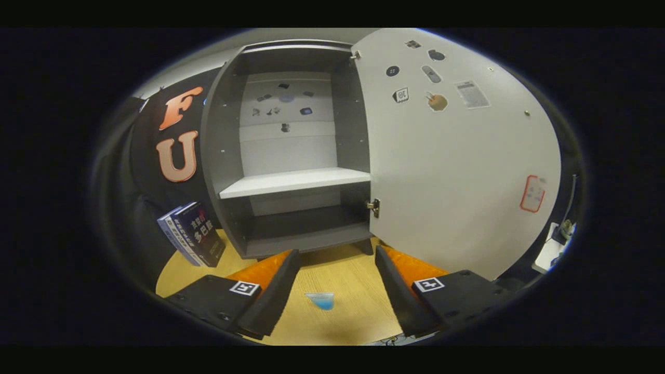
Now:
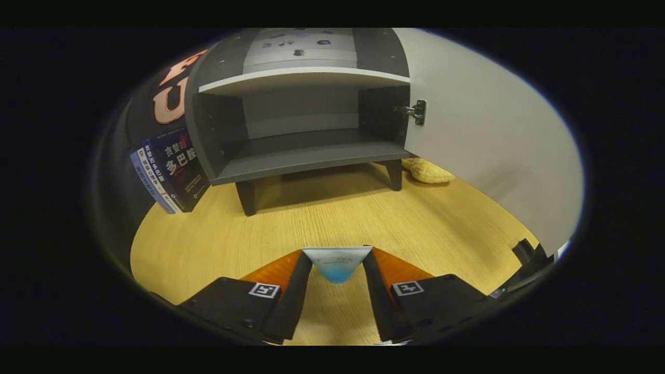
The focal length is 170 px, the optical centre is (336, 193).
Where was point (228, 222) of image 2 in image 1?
hidden
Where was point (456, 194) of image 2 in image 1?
hidden
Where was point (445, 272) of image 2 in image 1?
hidden
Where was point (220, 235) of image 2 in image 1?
hidden
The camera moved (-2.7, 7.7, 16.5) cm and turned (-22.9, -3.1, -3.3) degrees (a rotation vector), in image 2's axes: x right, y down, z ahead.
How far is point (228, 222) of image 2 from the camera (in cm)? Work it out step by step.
In image 1: hidden, so can't triangulate
Depth ≈ 29.4 cm
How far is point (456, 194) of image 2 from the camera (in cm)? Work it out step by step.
In image 1: hidden, so can't triangulate
Depth ≈ 37.3 cm
